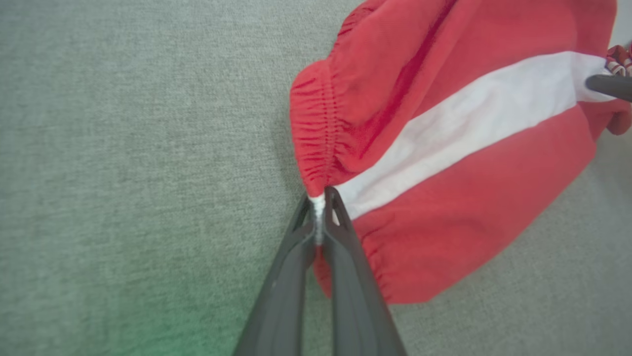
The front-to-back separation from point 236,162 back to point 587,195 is 6.5 cm.
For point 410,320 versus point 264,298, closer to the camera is point 264,298.
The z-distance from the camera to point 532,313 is 12.6 cm.
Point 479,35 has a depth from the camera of 13.4 cm.
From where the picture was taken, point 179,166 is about 10.1 cm away.
